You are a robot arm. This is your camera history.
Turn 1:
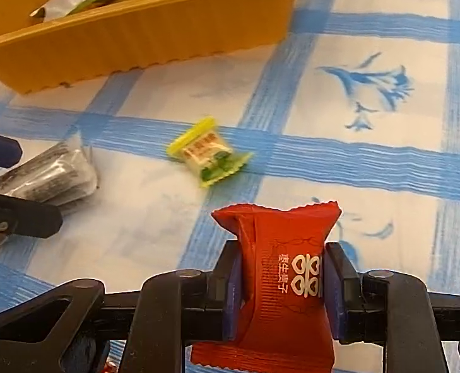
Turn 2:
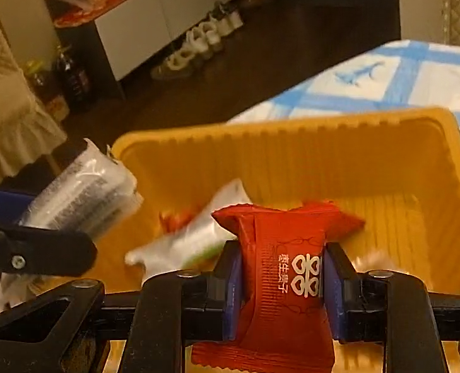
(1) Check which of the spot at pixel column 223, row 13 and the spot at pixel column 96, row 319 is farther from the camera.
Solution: The spot at pixel column 223, row 13
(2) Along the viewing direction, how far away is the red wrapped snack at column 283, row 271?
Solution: 13.2 cm
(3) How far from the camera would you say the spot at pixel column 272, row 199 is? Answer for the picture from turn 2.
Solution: 38.3 cm
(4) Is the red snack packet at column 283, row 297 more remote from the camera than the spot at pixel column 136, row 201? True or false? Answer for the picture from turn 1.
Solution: False
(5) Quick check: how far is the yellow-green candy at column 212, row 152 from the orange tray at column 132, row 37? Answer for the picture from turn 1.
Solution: 10.4 cm
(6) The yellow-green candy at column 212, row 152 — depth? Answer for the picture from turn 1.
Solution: 24.5 cm
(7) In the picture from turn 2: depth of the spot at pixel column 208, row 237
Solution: 34.5 cm
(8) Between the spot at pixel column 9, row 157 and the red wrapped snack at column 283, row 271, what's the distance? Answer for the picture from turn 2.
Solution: 159.0 cm
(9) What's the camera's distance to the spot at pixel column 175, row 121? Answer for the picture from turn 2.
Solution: 193.8 cm
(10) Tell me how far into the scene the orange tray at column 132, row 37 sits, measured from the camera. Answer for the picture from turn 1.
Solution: 28.9 cm
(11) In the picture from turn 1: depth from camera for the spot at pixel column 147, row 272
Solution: 22.5 cm
